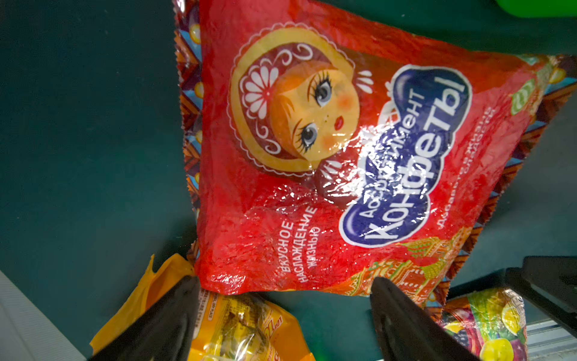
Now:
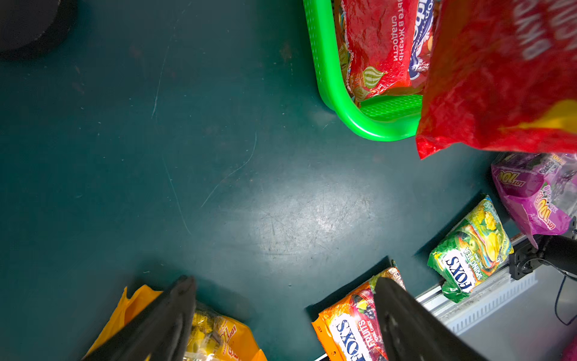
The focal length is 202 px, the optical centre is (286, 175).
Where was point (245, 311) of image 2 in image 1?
[294, 300]
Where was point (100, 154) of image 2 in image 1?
[111, 68]
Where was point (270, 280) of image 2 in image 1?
hidden
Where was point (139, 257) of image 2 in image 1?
[170, 220]
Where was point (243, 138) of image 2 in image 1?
hidden
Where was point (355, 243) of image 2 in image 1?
hidden
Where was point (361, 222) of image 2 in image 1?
hidden
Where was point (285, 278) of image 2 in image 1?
hidden
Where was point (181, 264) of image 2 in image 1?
hidden
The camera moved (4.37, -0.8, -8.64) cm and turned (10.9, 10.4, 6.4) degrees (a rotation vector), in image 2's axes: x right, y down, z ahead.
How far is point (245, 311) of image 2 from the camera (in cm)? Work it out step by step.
Same point in image 1: (294, 300)
Lens distortion: small, but non-square pixels can throw off triangulation
Depth ≈ 28.0 cm
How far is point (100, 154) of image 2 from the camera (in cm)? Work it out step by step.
Same point in image 1: (111, 68)
Lens distortion: small, but non-square pixels can throw off triangulation
Depth ≈ 20.9 cm
